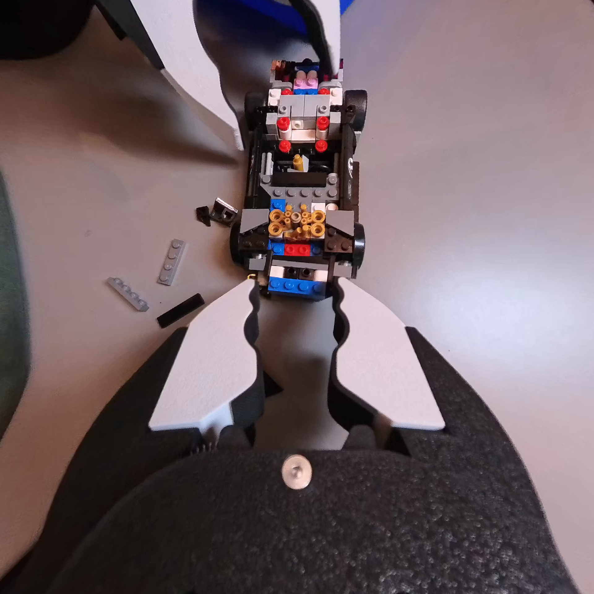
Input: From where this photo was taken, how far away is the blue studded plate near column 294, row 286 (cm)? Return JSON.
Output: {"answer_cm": 13.4}
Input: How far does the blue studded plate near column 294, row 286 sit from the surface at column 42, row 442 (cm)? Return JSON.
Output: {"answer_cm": 19.1}
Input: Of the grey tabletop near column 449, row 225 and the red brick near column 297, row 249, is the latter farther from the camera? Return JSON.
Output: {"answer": false}
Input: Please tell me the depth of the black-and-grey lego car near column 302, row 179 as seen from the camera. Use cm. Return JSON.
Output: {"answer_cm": 14.6}
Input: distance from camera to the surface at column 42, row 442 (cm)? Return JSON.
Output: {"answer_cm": 16.0}
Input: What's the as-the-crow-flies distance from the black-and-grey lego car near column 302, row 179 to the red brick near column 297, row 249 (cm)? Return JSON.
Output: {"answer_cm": 4.1}
